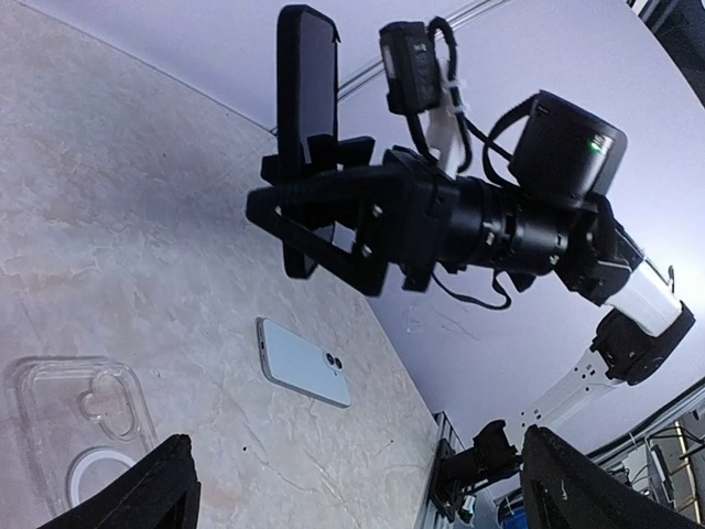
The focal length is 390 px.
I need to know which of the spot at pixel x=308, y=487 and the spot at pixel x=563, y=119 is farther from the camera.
the spot at pixel x=308, y=487

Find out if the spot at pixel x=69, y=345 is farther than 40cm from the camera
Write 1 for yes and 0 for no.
0

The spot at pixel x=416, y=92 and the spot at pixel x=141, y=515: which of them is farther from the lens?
the spot at pixel x=416, y=92

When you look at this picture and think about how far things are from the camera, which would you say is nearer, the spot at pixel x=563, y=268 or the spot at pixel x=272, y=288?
the spot at pixel x=563, y=268

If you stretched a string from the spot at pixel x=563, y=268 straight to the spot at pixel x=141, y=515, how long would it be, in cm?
27.4cm

